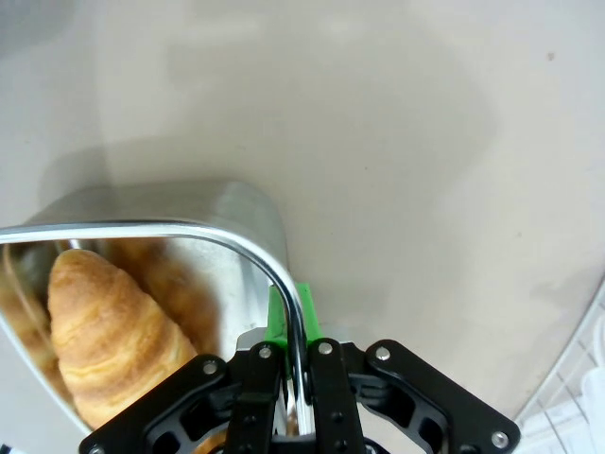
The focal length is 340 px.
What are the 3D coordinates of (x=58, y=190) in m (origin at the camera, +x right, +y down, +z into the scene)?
(-0.103, -0.018, 0.116)

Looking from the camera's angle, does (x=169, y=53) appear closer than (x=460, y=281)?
Yes

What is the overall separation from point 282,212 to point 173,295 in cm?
6.5

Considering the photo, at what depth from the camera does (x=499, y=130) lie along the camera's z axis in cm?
11.3

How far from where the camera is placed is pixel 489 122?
11.2 centimetres

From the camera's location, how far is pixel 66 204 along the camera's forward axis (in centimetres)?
11.7

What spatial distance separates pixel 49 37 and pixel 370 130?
128 millimetres

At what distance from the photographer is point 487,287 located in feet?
0.488

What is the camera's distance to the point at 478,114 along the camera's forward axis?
0.363ft

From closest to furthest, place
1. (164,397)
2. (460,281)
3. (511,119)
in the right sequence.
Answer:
1. (164,397)
2. (511,119)
3. (460,281)

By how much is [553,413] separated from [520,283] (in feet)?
0.632

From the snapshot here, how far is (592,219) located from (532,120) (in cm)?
7.3

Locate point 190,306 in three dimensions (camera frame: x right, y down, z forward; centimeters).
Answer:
(-5.3, 3.3, 14.9)

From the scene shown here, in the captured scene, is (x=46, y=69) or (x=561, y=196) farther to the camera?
(x=561, y=196)

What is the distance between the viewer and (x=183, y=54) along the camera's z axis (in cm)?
9.8

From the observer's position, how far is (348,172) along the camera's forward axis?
0.120 m

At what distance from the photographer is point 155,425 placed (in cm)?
7.5

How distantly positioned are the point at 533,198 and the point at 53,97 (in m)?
0.201

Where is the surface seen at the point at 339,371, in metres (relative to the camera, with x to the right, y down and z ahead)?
(0.010, 0.040, 0.094)

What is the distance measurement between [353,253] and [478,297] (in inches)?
2.81

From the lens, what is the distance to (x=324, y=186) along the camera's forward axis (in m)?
0.122

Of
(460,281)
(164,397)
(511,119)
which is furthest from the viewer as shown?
(460,281)
